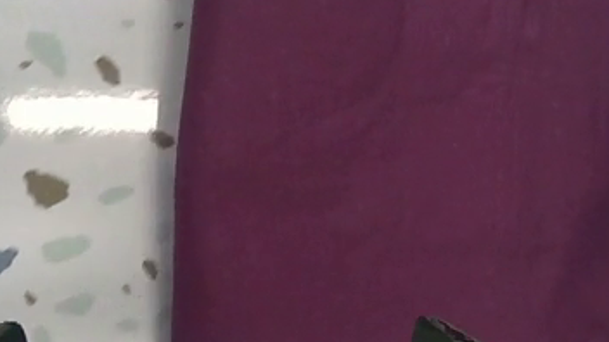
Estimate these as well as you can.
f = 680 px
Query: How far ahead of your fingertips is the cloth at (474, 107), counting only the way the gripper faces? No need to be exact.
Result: 21 cm.
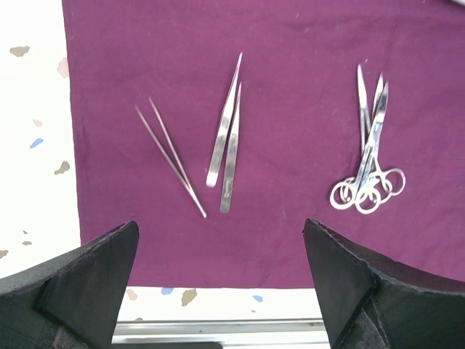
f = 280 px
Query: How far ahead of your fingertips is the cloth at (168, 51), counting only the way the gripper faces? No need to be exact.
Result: 18 cm.
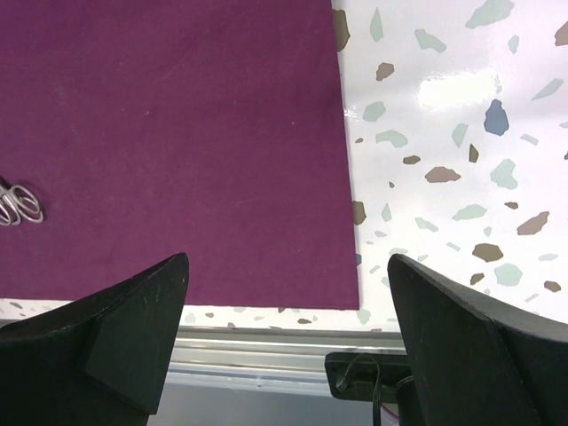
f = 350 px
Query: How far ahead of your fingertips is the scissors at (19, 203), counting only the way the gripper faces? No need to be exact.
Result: 12 cm.
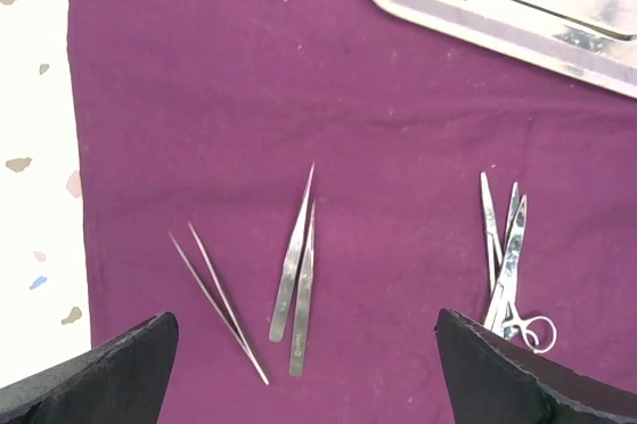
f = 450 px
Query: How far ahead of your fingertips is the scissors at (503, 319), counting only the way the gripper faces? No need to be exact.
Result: 9 cm.
